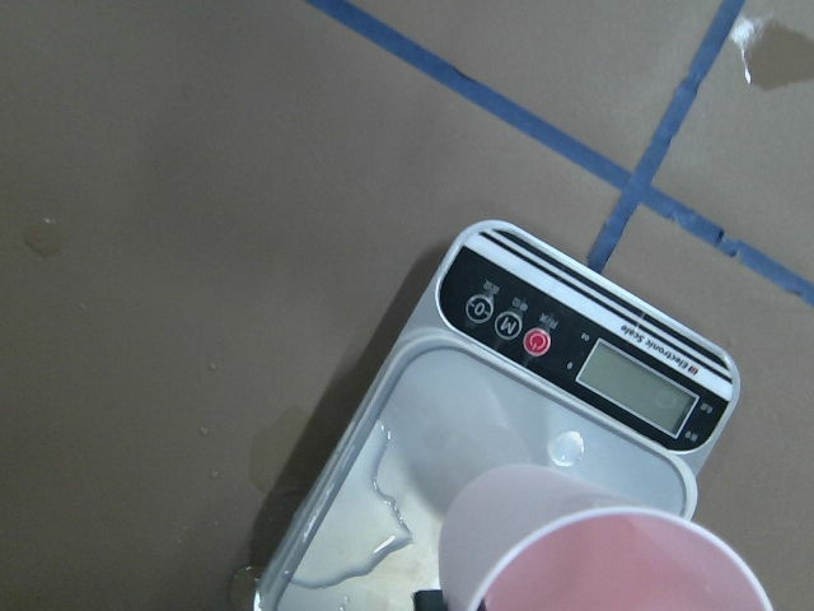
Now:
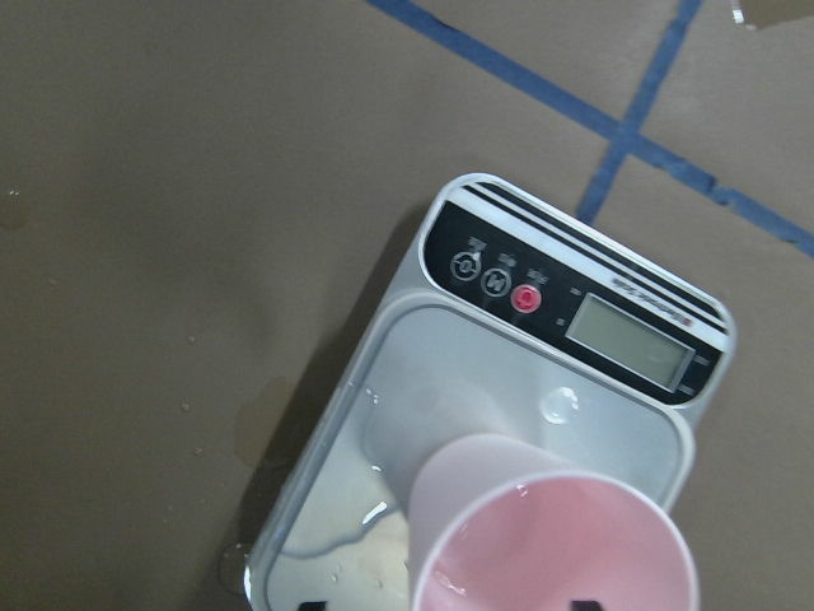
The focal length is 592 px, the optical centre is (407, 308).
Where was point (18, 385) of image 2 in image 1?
[46, 404]
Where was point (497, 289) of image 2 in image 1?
[510, 332]
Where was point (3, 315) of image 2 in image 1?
[36, 337]
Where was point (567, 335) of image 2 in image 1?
[577, 379]
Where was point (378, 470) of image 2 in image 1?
[389, 504]
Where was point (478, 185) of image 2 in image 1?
[495, 232]
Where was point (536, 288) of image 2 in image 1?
[546, 332]
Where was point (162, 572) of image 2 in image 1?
[173, 592]
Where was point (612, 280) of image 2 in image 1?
[621, 327]
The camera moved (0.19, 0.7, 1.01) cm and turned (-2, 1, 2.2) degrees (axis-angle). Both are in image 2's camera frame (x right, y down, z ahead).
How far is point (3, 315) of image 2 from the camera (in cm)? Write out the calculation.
In image 1: (36, 337)
Lens distortion: small
Corrected for the turn = (36, 337) rotated by (2, -1, -2.2) degrees = (23, 331)
Shift in x = 23 - 3 = 20 px
Pixels from centre = 23 - 407 = -384 px
Depth = (focal length * move right - pixels from centre * move ahead) / shift = (592 * 0.19 - (-384) * 1.01) / 20 = (112.48 - (-387.84)) / 20 = 500.32 / 20 = 25.0 cm
